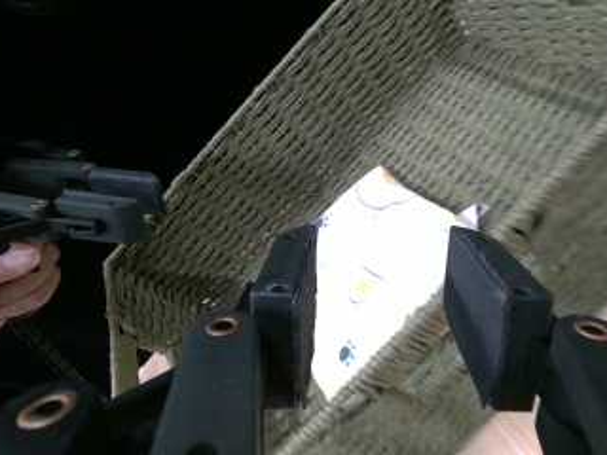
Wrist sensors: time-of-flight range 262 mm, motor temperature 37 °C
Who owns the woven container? Can't tell from the photo.
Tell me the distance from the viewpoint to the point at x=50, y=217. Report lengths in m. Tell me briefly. 0.219 m from the camera.
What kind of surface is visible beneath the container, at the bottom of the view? A pale, light-coloured surface.
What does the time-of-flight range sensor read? 262 mm
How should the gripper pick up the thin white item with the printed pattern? Pinch it gently by an edge or fold and lift slowly so it doesn't snag on the weave.
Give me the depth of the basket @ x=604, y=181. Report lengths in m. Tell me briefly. I'd say 0.153 m.
